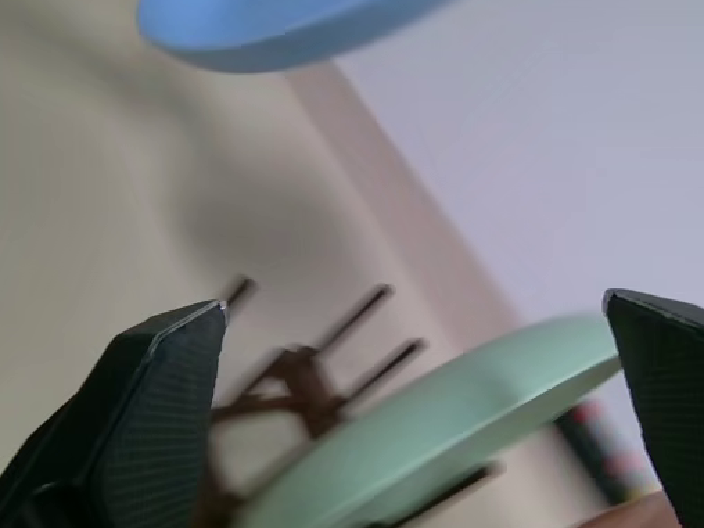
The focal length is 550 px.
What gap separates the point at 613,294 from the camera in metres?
0.10

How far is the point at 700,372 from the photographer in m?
0.07

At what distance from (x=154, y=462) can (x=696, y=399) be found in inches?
2.85

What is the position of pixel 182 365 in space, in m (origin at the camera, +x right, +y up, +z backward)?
(-0.025, -0.015, -0.079)

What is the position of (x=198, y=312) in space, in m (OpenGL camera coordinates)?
(-0.025, -0.008, -0.089)

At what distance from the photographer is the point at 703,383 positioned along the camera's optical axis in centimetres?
7.1

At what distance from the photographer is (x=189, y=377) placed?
0.08 metres

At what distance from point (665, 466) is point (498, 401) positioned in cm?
6.7

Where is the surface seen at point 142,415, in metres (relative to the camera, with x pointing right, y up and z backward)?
(-0.025, -0.018, -0.066)

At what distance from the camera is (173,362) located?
0.08m

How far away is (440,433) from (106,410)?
0.10 m

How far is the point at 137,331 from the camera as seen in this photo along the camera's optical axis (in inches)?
3.02

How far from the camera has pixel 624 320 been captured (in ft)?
0.31

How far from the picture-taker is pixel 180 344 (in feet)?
0.26

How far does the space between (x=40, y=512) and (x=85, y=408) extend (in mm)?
12

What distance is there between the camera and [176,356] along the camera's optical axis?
0.253 feet
